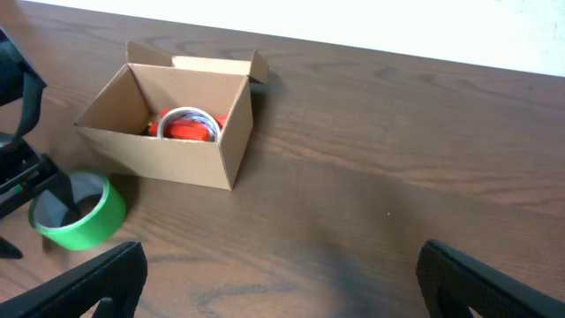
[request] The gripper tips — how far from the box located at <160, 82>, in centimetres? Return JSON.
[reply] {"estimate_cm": 42.8}
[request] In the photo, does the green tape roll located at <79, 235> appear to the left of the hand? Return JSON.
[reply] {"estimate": true}
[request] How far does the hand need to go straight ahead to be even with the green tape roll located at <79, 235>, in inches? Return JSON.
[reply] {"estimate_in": 7.4}
